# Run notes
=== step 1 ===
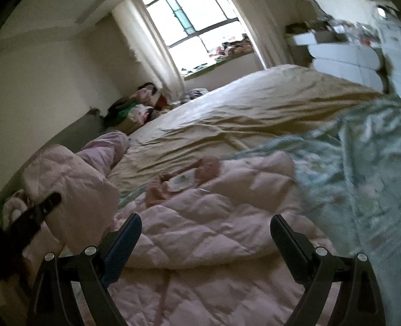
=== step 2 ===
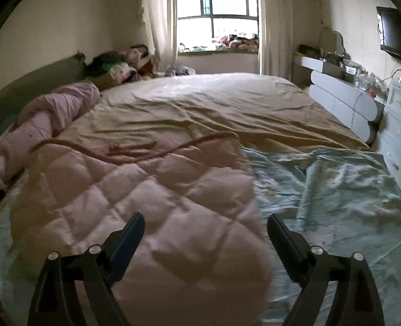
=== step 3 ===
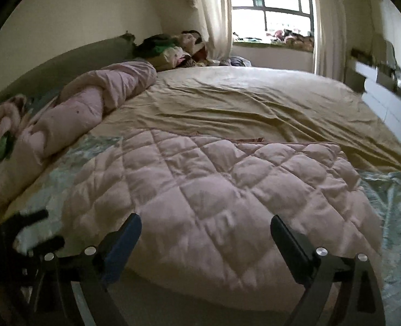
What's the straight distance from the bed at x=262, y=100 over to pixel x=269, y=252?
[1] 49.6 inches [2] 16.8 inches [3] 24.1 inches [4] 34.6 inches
[3]
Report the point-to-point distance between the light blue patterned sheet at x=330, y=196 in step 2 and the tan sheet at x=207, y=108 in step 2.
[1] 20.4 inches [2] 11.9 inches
[1]
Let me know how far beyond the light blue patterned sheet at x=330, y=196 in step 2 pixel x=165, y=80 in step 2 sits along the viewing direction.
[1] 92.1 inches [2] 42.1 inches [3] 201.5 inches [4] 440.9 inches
[2]
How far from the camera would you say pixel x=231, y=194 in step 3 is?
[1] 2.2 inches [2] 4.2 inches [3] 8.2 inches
[3]
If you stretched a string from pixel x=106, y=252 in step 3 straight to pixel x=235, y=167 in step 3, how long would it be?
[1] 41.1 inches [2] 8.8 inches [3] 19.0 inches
[2]
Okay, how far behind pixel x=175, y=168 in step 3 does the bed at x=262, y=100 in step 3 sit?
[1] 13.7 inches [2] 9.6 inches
[1]
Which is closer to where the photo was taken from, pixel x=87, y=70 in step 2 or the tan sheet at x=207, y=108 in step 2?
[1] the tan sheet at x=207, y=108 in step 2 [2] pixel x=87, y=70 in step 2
[1]
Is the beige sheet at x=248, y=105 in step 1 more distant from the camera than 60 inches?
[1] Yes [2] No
[2]
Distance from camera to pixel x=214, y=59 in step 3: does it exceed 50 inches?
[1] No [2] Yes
[2]
